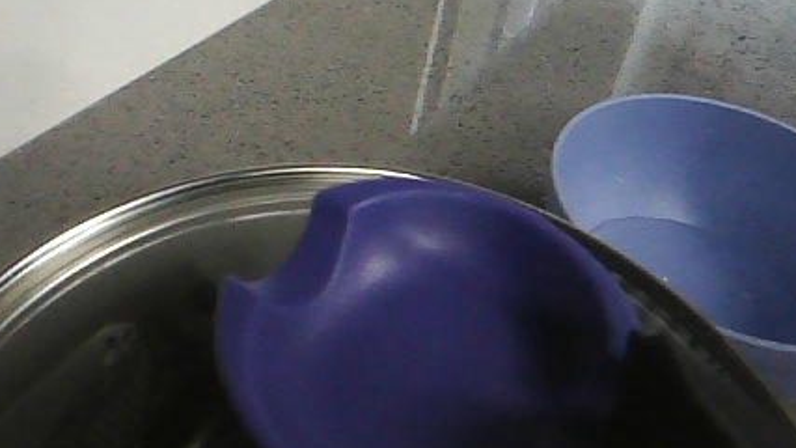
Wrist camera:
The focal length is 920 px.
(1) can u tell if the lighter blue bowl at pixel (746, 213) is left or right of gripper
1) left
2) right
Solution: 2
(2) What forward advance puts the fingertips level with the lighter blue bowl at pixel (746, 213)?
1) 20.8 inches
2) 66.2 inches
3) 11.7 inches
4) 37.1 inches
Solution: 3
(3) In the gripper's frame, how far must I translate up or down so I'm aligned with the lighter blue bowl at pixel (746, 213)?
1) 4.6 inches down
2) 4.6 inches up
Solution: 1
